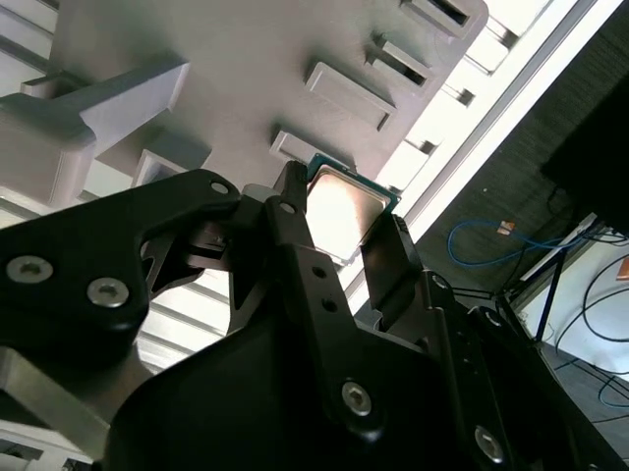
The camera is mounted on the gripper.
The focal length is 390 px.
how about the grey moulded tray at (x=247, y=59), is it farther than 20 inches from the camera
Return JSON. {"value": false}
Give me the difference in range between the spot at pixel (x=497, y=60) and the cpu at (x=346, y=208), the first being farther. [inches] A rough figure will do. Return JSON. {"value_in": 4}
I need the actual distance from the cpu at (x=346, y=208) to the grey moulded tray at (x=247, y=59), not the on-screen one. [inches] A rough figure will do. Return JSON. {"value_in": 5}
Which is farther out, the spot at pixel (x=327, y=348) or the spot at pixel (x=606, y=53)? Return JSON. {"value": "spot at pixel (x=606, y=53)"}
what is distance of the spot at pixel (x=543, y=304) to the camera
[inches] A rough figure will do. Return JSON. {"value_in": 49}
